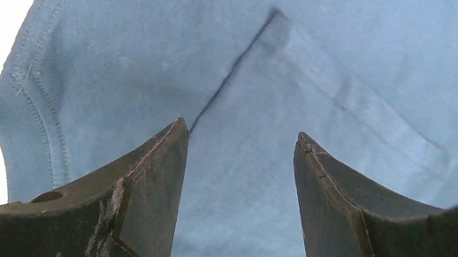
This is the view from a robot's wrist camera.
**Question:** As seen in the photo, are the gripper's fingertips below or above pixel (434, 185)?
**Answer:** Above.

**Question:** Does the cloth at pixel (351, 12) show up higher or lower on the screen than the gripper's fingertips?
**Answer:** Higher.

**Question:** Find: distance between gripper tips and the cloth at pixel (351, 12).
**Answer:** 11.0 centimetres.

